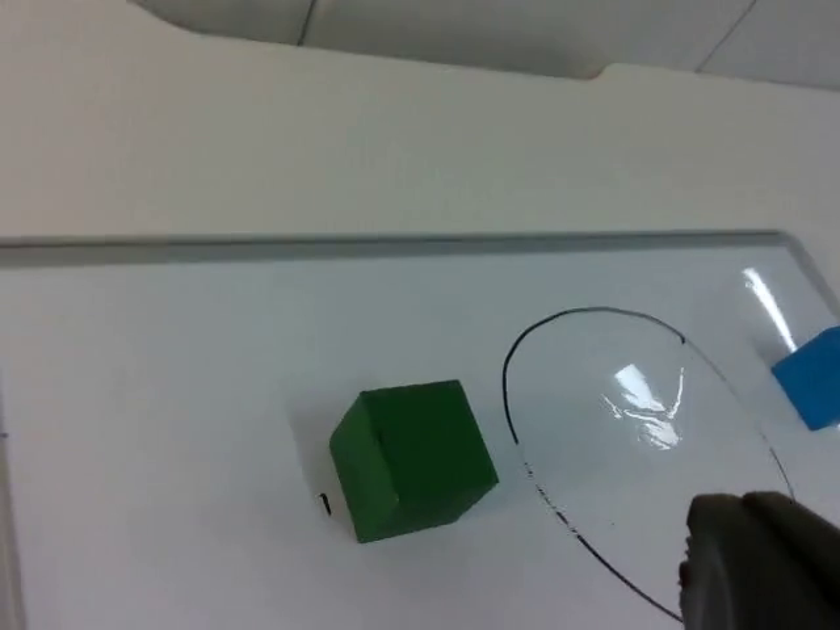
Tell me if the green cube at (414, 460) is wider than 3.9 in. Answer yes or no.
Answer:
no
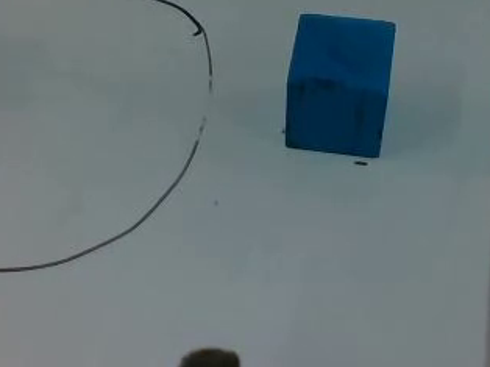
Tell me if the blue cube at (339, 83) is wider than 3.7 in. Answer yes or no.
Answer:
no
